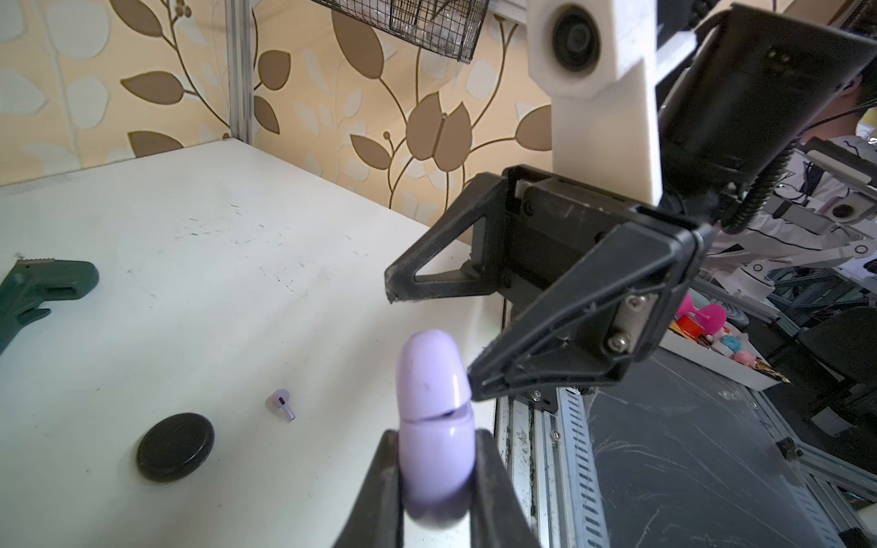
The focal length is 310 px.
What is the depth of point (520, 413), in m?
0.403
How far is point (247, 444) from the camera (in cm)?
27.8
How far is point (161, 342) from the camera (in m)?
0.321
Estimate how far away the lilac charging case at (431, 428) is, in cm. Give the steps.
True size ≈ 2.0 cm
Opposite edges: (398, 429), (476, 427)
Size in pixels = √((476 − 398)² + (429 − 427)²) = 78 px
Distance from the camera = focal length × true size ÷ size in pixels = 310 × 2.0 ÷ 78 = 7.9 cm
